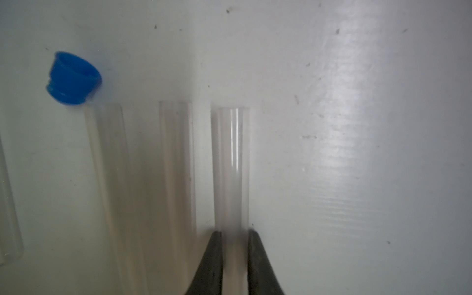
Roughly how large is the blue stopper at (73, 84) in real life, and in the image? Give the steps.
True size ≈ 2.3 cm
Edge pixels: (67, 104), (81, 58)
Size in the image = sqrt((81 - 67)^2 + (104 - 58)^2) = 48 px
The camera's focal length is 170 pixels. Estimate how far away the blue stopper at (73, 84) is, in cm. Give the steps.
Distance = focal length * true size / size in the image = 170 * 2.3 / 48 = 8.1 cm
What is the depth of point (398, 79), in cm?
7.3
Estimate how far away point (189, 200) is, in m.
0.10
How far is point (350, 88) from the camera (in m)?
0.07
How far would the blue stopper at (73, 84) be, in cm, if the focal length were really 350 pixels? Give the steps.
Distance = focal length * true size / size in the image = 350 * 2.3 / 48 = 16.8 cm
